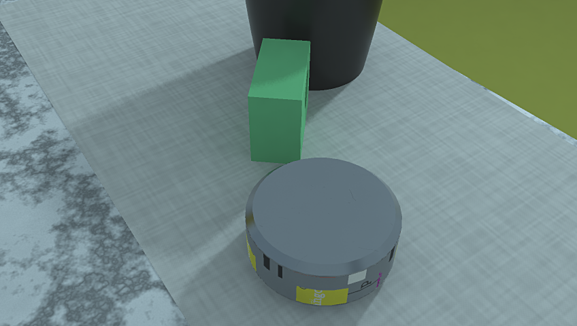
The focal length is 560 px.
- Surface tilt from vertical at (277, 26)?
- About 6 deg.
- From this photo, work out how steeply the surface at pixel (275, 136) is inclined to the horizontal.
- About 90 deg.
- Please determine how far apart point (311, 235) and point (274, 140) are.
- About 4 inches.
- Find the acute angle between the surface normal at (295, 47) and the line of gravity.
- About 0 deg.
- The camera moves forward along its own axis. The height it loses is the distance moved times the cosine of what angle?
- About 46 deg.
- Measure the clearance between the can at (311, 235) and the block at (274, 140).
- About 1 inch.
